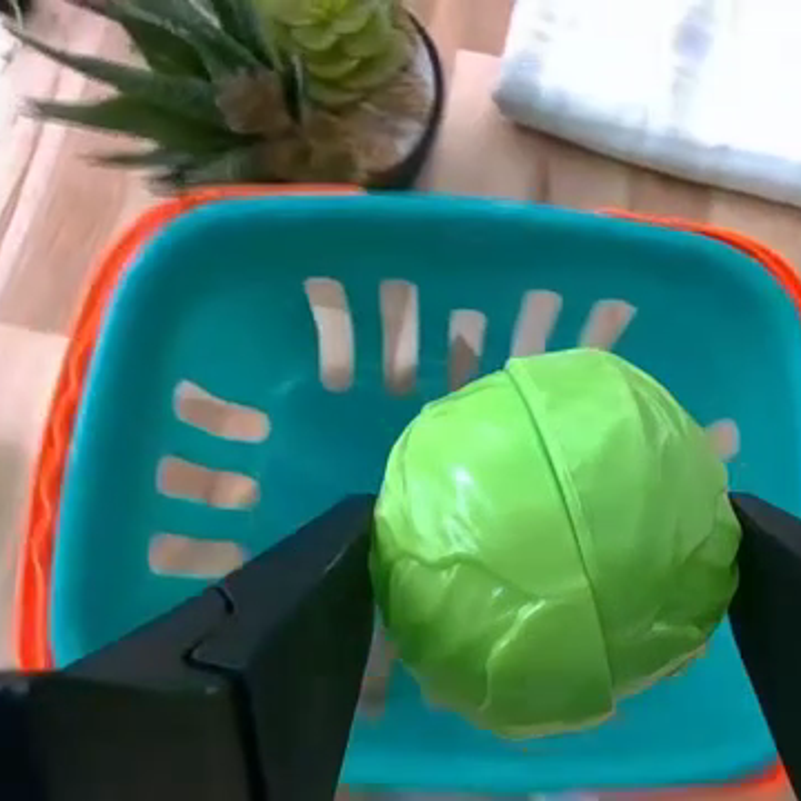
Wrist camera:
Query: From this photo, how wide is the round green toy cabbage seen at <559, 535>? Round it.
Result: 2 inches
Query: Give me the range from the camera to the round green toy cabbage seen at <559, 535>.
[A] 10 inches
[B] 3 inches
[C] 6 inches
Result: B
